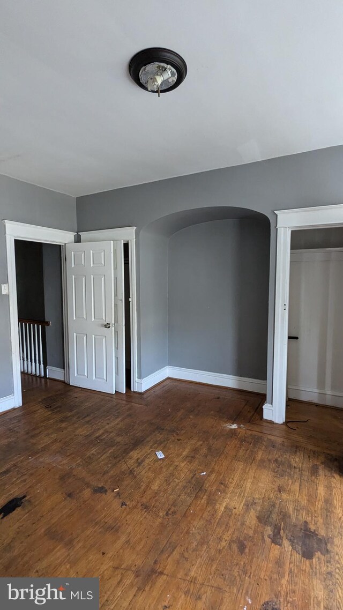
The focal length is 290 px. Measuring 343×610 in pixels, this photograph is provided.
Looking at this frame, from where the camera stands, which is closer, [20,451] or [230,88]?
[230,88]

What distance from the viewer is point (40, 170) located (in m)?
3.20

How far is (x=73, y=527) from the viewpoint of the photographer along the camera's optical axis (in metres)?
1.81

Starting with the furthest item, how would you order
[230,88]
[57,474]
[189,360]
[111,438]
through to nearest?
[189,360] → [111,438] → [57,474] → [230,88]

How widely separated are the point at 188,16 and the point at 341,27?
757 millimetres

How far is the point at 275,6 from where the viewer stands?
1.32 meters

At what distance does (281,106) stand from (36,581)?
10.6ft

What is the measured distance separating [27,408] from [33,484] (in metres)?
1.55

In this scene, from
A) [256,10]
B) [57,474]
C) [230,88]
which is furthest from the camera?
[57,474]

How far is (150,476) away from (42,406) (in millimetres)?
1974

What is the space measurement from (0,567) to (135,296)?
9.29 feet

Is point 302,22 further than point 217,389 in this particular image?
No

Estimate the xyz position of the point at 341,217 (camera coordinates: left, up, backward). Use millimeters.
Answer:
(-1570, 804, -2682)

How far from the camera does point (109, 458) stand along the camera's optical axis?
8.27ft

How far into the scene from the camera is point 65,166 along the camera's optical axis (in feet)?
10.2

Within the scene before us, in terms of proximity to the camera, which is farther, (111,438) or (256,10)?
(111,438)

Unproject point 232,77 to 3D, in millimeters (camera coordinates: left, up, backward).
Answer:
(-373, 1391, -1781)

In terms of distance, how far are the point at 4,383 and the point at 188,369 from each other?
97.4 inches

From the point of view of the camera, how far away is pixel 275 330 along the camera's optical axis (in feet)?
10.0

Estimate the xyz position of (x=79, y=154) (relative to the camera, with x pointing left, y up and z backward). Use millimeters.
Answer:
(881, 1446, -2785)

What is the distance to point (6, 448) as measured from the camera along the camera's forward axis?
106 inches

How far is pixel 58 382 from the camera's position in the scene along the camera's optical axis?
14.8 feet

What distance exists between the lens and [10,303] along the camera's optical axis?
3.43 m
